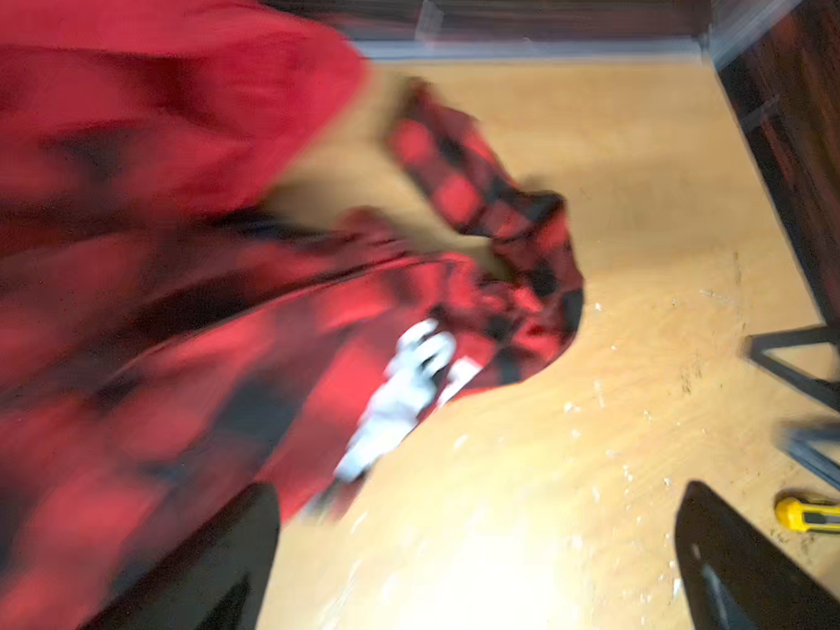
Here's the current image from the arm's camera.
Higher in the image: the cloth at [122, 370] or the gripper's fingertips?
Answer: the cloth at [122, 370]
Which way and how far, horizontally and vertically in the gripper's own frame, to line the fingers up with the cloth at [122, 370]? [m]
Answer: left by 0.166 and down by 0.046
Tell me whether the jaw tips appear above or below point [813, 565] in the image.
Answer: above
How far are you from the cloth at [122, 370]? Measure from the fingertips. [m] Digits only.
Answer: 0.199
